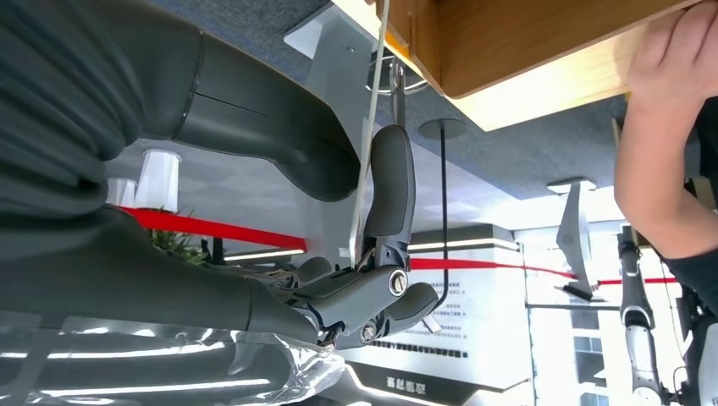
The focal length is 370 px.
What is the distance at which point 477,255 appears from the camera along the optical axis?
5.24 m

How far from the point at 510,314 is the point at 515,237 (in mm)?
1178

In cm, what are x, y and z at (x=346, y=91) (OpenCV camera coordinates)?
(-4.2, -42.0, 132.5)

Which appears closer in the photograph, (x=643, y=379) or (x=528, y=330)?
(x=643, y=379)

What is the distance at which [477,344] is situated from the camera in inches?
198.13

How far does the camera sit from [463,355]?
5119mm

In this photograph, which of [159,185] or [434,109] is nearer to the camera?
[434,109]

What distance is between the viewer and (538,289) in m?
5.55

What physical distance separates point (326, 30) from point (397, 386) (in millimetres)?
5600

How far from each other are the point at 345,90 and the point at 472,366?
15.798 feet

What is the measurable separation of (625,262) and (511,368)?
4063 millimetres

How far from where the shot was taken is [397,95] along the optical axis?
1.62 meters

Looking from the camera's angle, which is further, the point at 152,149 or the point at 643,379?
the point at 152,149

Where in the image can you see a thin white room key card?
(370, 127)

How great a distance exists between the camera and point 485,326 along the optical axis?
5024 millimetres

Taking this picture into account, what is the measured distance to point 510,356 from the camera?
16.363 ft

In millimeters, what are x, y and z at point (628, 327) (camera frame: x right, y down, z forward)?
(1106, 494, 1476)

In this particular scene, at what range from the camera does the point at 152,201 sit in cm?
259.8
